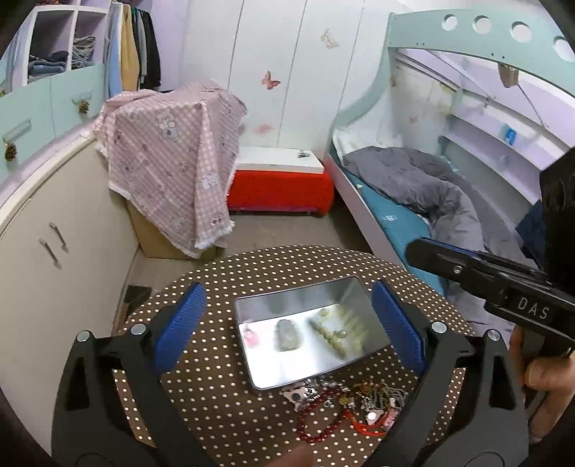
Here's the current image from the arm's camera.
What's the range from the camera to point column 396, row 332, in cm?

7.9

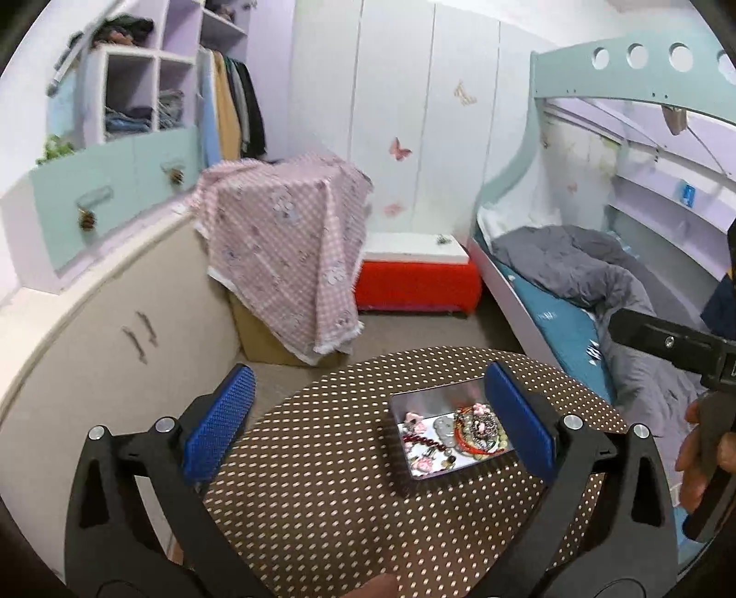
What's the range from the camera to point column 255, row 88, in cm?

111.9

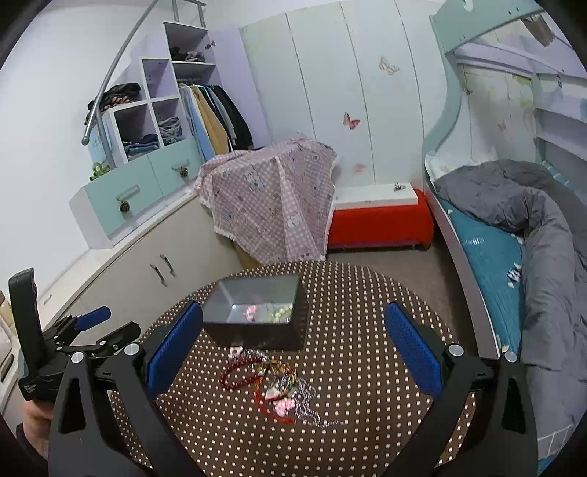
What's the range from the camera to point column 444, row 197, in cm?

105.8

